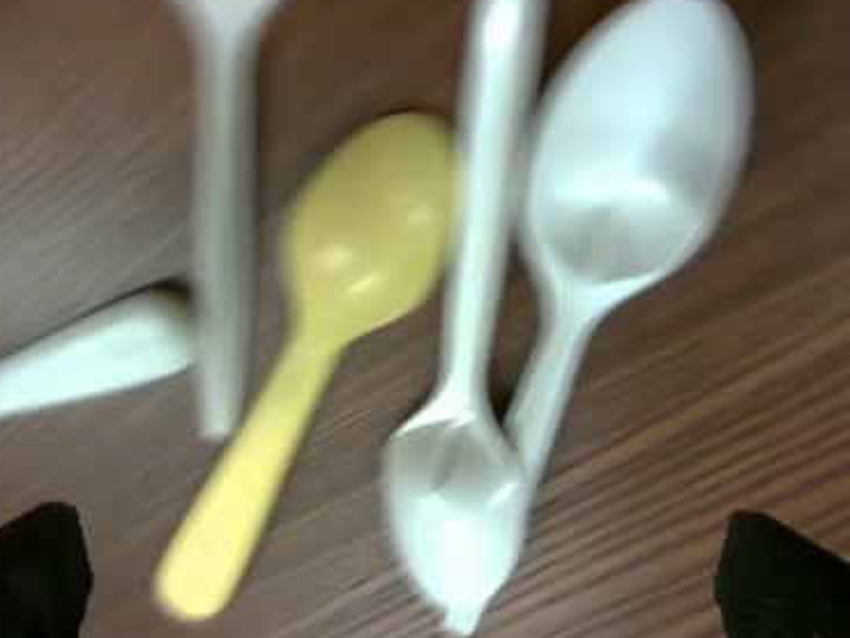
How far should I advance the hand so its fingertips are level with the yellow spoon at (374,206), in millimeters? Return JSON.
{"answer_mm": 77}
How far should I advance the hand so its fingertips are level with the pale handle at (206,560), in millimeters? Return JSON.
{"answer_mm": 82}
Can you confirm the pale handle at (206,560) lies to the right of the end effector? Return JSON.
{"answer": false}
